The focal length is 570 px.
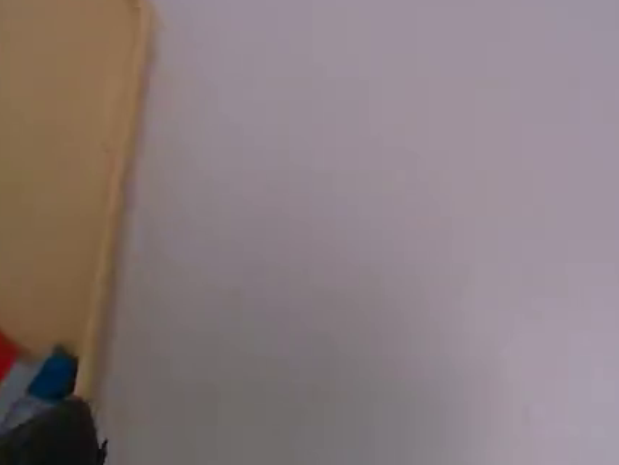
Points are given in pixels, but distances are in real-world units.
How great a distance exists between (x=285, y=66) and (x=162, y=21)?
0.056 meters

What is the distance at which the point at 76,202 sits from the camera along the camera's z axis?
0.224 m

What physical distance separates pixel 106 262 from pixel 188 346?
1.70 inches

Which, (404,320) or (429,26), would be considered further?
(429,26)

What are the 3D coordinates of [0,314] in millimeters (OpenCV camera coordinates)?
(-111, 30, 218)

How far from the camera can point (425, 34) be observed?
22.8cm

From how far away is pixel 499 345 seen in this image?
0.204 m

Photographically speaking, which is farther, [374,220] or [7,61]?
[7,61]

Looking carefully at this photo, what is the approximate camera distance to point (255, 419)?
0.683 ft

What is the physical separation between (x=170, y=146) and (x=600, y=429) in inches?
7.64

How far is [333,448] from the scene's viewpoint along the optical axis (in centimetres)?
20.4

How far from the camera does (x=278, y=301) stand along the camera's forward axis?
0.704 ft

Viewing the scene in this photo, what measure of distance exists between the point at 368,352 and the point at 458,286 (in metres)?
0.041

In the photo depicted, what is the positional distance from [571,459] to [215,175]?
0.169 m

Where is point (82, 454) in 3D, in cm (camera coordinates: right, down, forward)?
(-3.6, 3.5, 9.5)

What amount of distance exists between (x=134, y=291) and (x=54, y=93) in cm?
8.6

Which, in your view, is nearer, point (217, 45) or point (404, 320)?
point (404, 320)

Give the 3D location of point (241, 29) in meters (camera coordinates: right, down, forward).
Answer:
(-0.027, -0.084, 0.236)

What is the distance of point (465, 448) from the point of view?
199mm

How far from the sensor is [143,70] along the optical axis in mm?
234

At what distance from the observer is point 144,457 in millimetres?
210
